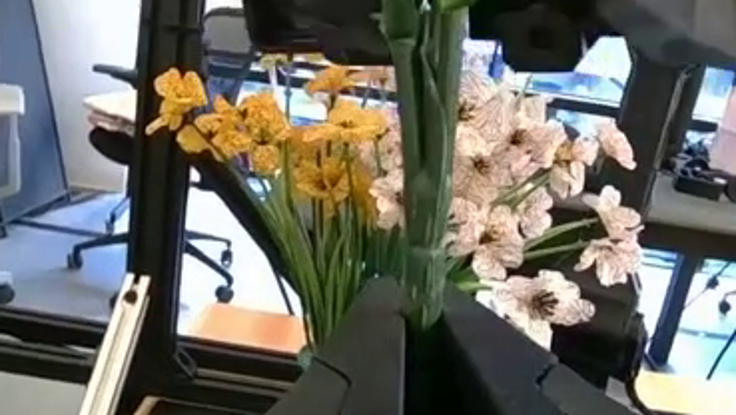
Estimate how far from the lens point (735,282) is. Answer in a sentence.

Along the camera's viewing axis, point (735,282) is 3.32 m out.

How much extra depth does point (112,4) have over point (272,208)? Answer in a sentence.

Relative to point (272,208), point (112,4) is further back by 2.58 m.

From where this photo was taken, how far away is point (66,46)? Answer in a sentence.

The depth of point (66,46) is 2.96 m.

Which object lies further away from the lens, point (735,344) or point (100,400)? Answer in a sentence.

Measured from the camera, the farther of point (735,344) and point (100,400) is point (735,344).

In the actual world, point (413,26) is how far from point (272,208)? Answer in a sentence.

Measured in 3D, the distance from point (413,26) to point (272,208) is 0.25 m.

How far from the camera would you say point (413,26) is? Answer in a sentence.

Measured from the camera, point (413,26) is 0.09 m away.

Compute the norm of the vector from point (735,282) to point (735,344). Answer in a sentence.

Point (735,344) lies at a distance from point (735,282) of about 0.51 m.

